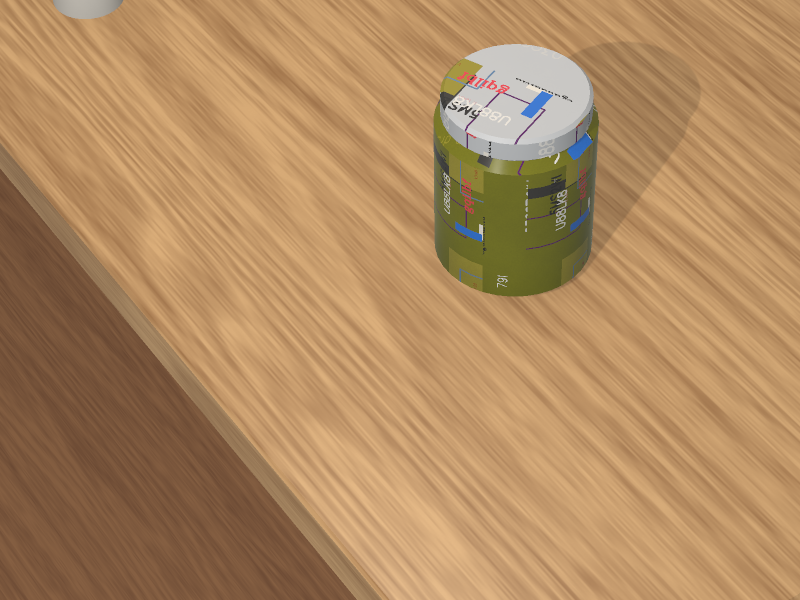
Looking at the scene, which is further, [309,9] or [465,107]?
[309,9]

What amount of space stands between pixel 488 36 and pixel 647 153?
0.14 m

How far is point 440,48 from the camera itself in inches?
56.20

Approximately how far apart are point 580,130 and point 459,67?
0.07 meters

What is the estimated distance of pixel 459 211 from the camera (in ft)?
4.07

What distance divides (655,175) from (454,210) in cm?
15.6

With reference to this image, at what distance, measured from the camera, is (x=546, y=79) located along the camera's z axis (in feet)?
4.03

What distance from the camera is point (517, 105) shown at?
3.984ft

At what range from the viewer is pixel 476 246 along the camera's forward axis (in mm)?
1251

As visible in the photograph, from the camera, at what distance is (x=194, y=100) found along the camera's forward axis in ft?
4.58

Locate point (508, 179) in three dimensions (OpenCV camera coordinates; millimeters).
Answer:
(56, -62, 1209)

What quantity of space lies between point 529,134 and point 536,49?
6.8cm

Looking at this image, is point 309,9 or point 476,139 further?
point 309,9

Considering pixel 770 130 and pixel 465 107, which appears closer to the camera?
pixel 465 107

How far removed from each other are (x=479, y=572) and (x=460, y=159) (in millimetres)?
217

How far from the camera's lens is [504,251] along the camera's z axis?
4.089 ft

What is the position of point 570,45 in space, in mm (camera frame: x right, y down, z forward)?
(104, -155, 1427)

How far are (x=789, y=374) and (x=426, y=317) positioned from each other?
0.20m

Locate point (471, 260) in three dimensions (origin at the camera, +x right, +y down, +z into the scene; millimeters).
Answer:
(38, -21, 1260)

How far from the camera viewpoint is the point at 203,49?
4.693 feet

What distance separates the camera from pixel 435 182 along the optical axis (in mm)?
1259
